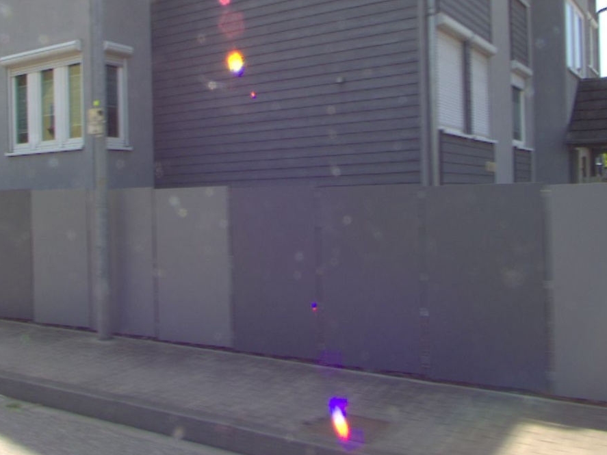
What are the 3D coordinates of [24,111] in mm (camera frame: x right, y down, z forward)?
(-4401, -1752, 10344)

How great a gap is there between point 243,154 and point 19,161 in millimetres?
3626

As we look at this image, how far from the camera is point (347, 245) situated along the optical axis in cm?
547

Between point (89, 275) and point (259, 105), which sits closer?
point (89, 275)

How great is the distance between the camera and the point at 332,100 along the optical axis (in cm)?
873

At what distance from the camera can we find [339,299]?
18.1ft

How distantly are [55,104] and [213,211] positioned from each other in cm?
482

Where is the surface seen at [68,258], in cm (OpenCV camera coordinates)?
(-251, 32, 708)

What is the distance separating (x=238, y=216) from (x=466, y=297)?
2109mm

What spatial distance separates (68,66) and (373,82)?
456cm

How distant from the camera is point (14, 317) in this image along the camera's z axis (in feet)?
25.0

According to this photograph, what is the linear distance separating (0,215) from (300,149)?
3.83 m

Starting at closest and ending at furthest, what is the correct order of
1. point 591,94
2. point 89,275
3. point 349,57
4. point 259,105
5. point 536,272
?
point 536,272 < point 89,275 < point 349,57 < point 259,105 < point 591,94

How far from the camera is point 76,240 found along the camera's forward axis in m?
7.00

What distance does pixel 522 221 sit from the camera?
4.80 meters

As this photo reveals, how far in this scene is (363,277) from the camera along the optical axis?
17.7ft

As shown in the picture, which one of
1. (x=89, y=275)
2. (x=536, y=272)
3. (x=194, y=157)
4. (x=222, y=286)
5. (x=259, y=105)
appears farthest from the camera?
(x=194, y=157)

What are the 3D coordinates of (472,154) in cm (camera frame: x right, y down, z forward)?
(242, -102, 971)

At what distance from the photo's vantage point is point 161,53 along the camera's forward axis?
402 inches

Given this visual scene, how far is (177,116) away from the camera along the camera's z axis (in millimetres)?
10056

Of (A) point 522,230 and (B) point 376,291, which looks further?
(B) point 376,291

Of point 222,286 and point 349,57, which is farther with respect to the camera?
point 349,57

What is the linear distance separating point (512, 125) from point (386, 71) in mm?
4316
